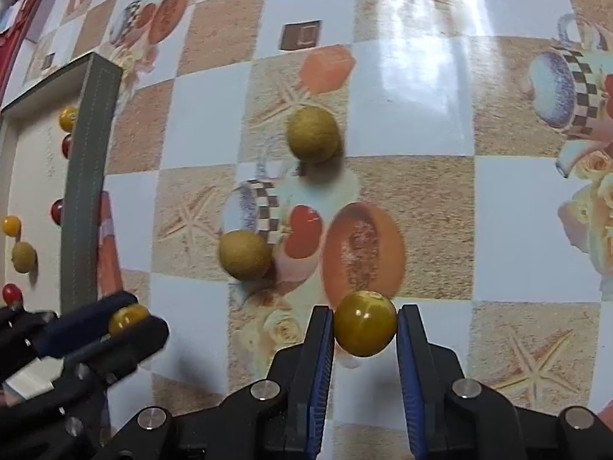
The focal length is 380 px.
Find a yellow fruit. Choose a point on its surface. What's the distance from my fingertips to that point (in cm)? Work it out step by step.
Where the fingertips would meet: pixel (366, 327), depth ≈ 12.9 cm
Yellow fruit: pixel (363, 315), depth ≈ 11.5 cm
Forward = object depth - fingertip depth = 11.5 - 12.9 = -1.4 cm
Right of the fingertips ≈ -0.1 cm
Down from the fingertips ≈ -0.8 cm
Distance = sqrt(forward^2 + right^2 + down^2) = sqrt((-1.4)^2 + (-0.1)^2 + (-0.8)^2) = 1.6 cm
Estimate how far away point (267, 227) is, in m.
0.191
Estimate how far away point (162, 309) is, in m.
0.205
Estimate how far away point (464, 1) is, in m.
0.176
